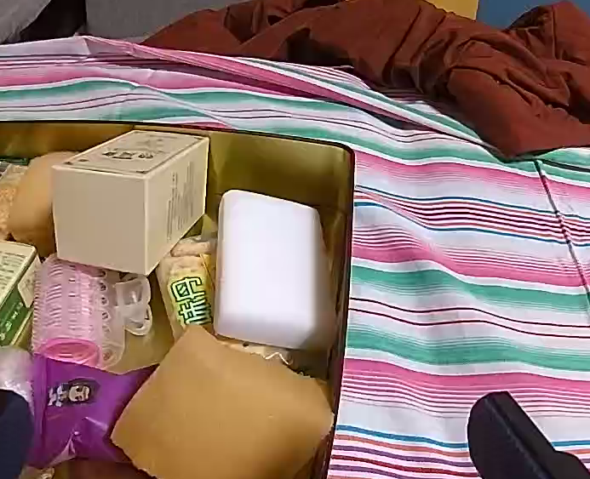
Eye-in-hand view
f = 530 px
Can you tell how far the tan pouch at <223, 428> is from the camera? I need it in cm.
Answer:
17.4 centimetres
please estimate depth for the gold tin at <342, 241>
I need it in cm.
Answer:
25.7 centimetres
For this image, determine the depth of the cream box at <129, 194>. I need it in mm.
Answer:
227 millimetres
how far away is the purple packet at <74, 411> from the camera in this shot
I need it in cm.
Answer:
19.4 centimetres
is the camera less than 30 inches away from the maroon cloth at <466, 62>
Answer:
yes
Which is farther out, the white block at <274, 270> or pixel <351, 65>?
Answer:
pixel <351, 65>
